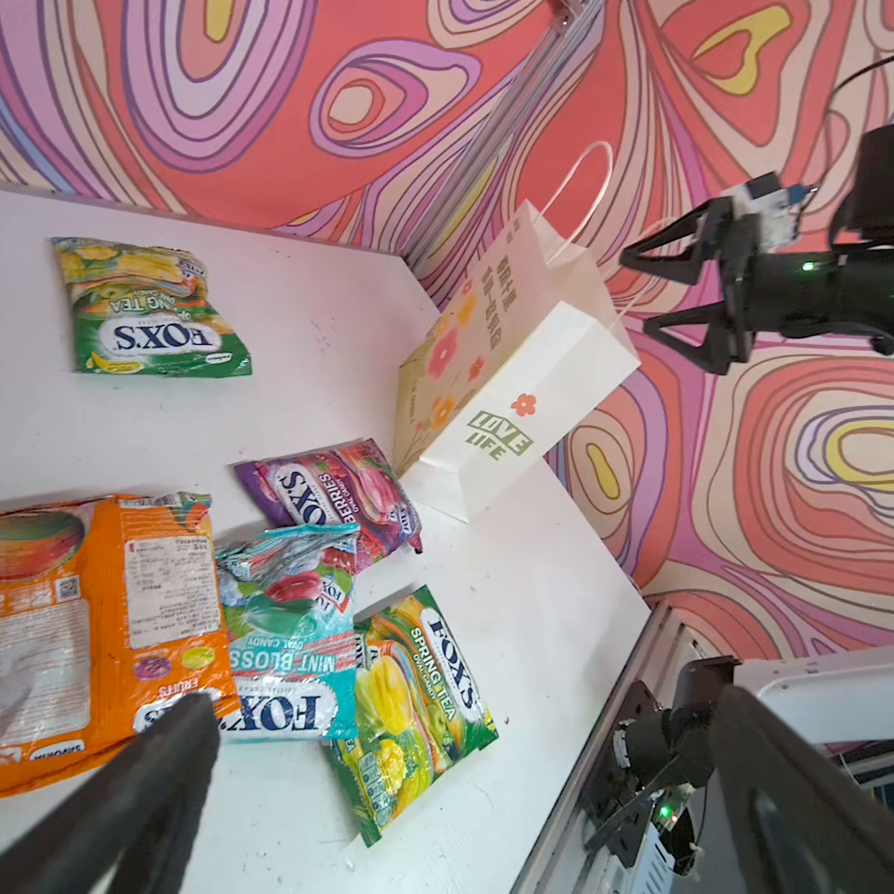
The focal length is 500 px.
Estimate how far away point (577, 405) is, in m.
0.493
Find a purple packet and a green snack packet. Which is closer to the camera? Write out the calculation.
Purple packet: pixel (334, 486), depth ≈ 46.1 cm
Green snack packet: pixel (424, 718), depth ≈ 39.1 cm
Depths: 39.1 < 46.1
Closer to the camera: green snack packet
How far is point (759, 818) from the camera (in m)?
0.078
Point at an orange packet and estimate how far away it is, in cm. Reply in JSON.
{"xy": [100, 635], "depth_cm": 27.7}
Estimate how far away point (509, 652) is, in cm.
53.1
